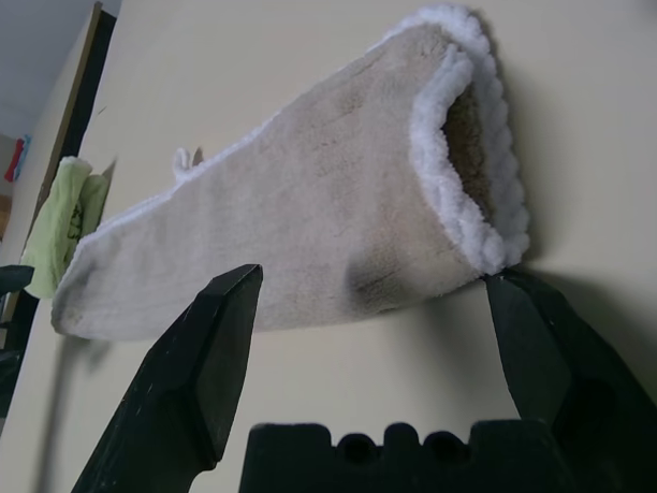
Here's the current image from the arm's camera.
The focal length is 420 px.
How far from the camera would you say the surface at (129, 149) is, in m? approximately 0.529 metres
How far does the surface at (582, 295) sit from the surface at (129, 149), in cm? approximately 54.5 centimetres
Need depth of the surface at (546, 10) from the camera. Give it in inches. approximately 5.4 inches
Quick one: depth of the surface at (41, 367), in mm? approximately 556 millimetres
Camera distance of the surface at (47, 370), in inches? approximately 20.7 inches
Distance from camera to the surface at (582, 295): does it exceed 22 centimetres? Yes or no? no
